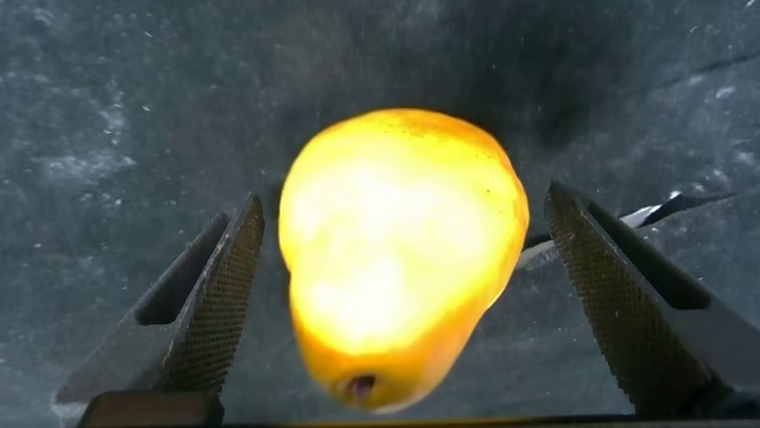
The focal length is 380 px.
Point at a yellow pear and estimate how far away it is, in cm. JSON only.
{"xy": [398, 257], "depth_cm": 7.3}
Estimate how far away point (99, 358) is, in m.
0.067
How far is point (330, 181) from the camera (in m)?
0.087
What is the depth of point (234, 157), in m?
0.129
